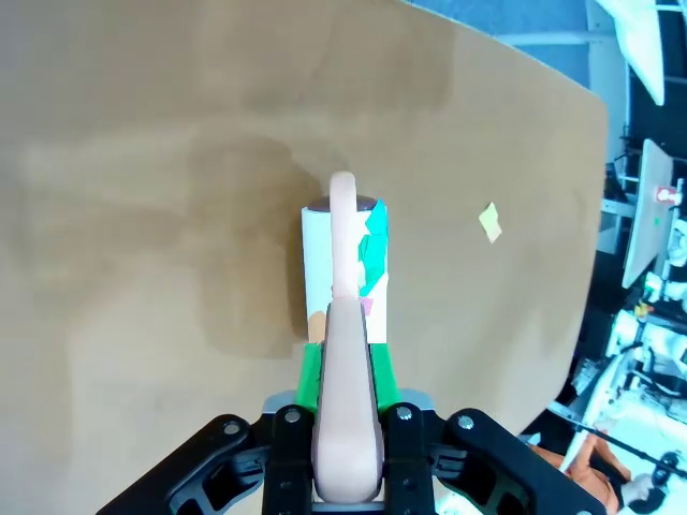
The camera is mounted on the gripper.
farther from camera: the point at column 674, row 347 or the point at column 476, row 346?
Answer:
The point at column 674, row 347.
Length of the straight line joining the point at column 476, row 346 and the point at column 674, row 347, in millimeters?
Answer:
Approx. 1477 mm.
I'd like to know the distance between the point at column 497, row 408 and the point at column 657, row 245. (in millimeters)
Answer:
Approx. 1978 mm.
